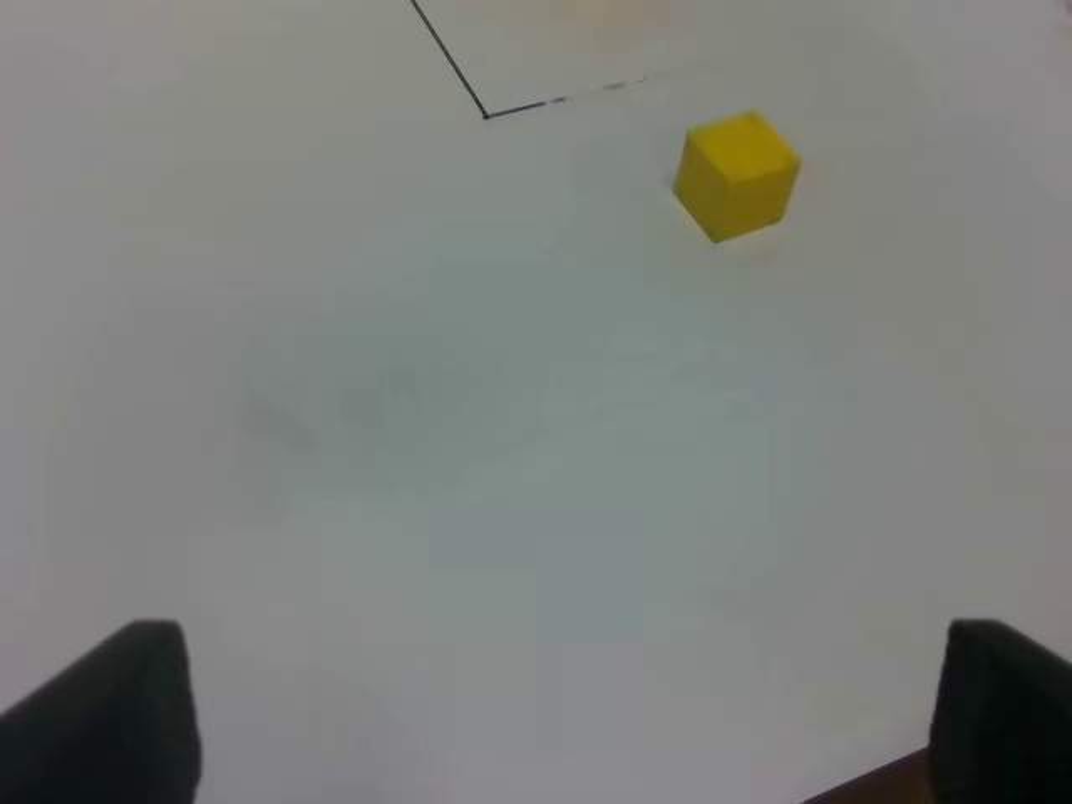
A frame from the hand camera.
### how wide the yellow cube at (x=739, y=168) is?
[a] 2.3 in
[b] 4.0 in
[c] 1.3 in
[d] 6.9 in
a

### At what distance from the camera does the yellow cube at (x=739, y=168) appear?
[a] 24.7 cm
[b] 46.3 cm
b

